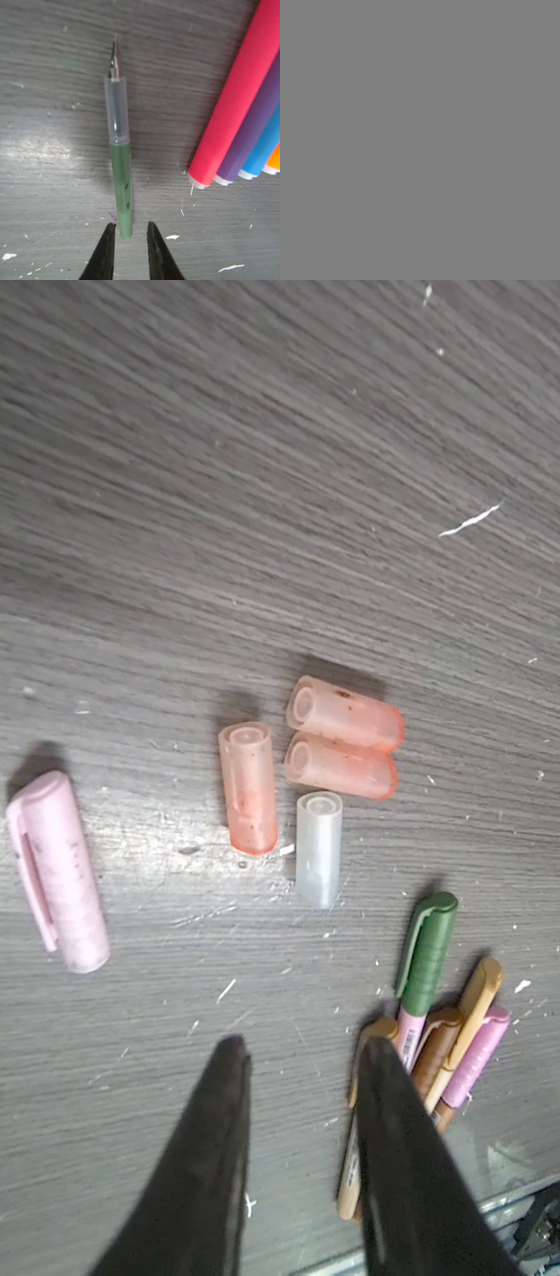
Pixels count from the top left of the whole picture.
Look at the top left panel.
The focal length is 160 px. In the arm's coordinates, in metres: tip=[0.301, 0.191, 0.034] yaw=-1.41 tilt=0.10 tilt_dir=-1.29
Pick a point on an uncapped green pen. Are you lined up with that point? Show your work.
Uncapped green pen: pixel (120, 169)
Going straight down, the gripper lands at: (129, 209)
Error right in the image ≈ -0.005 m
Error up in the image ≈ 0.033 m
Image right, in the arm's axes = (cos(yaw), sin(yaw)) = (cos(-1.41), sin(-1.41)) = (0.160, -0.987)
Image up, in the arm's axes = (-sin(yaw), cos(yaw)) = (0.987, 0.160)
Move = error right × image right + error up × image up = -0.005 × (0.160, -0.987) + 0.033 × (0.987, 0.160) = (0.032, 0.010) m
Goal = tip + move = (0.301, 0.191) + (0.032, 0.010) = (0.333, 0.201) m
Length of the move = √(0.032² + 0.010²) = 0.034 m
Lined up (within 0.02 m)? 0.034 ≥ 0.02, so no
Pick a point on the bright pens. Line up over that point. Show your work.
Bright pens: pixel (270, 97)
Going straight down, the gripper lands at: (129, 209)
Error right in the image ≈ 0.072 m
Error up in the image ≈ 0.071 m
Image right, in the arm's axes = (cos(yaw), sin(yaw)) = (cos(-1.41), sin(-1.41)) = (0.160, -0.987)
Image up, in the arm's axes = (-sin(yaw), cos(yaw)) = (0.987, 0.160)
Move = error right × image right + error up × image up = 0.072 × (0.160, -0.987) + 0.071 × (0.987, 0.160) = (0.082, -0.060) m
Goal = tip + move = (0.301, 0.191) + (0.082, -0.060) = (0.383, 0.131) m
Length of the move = √(0.082² + (-0.060)²) = 0.102 m
Lined up already (within 0.02 m)? 0.102 ≥ 0.02, so no
